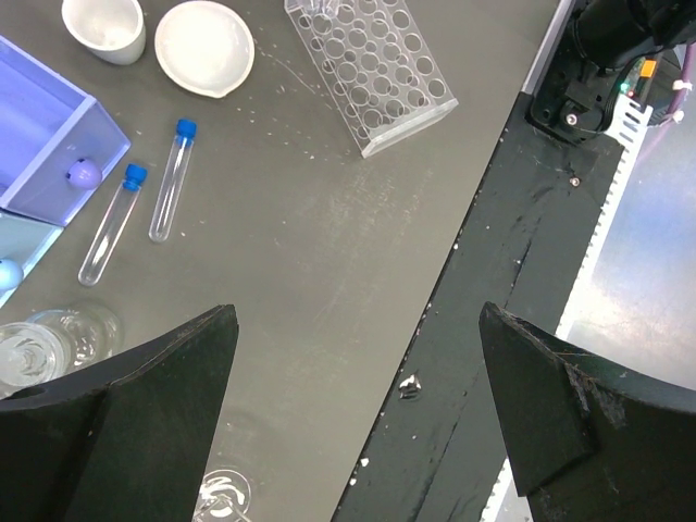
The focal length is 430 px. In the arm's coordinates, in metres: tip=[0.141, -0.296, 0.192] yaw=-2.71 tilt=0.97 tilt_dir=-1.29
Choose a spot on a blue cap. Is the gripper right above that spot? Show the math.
Blue cap: pixel (136, 174)
Going straight down, the gripper lands at: (309, 305)
Offset right in the image ~ -0.122 m
Offset up in the image ~ 0.090 m
Image right, in the arm's axes = (cos(yaw), sin(yaw)) = (cos(-2.71), sin(-2.71)) = (-0.908, -0.418)
Image up, in the arm's axes = (-sin(yaw), cos(yaw)) = (0.418, -0.908)
Move = offset right * image right + offset up * image up = -0.122 * (-0.908, -0.418) + 0.090 * (0.418, -0.908) = (0.148, -0.031) m
Goal = tip + move = (0.141, -0.296) + (0.148, -0.031) = (0.289, -0.327) m
Length of the move = sqrt(0.148**2 + (-0.031)**2) = 0.151 m
Lined up (within 0.02 m)? 0.151 >= 0.02, so no
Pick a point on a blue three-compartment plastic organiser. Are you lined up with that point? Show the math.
Blue three-compartment plastic organiser: pixel (61, 144)
Going straight down, the gripper lands at: (309, 305)
Offset right in the image ~ -0.142 m
Offset up in the image ~ 0.089 m
Image right, in the arm's axes = (cos(yaw), sin(yaw)) = (cos(-2.71), sin(-2.71)) = (-0.908, -0.418)
Image up, in the arm's axes = (-sin(yaw), cos(yaw)) = (0.418, -0.908)
Move = offset right * image right + offset up * image up = -0.142 * (-0.908, -0.418) + 0.089 * (0.418, -0.908) = (0.166, -0.021) m
Goal = tip + move = (0.141, -0.296) + (0.166, -0.021) = (0.307, -0.317) m
Length of the move = sqrt(0.166**2 + (-0.021)**2) = 0.167 m
Lined up (within 0.02 m)? 0.167 >= 0.02, so no
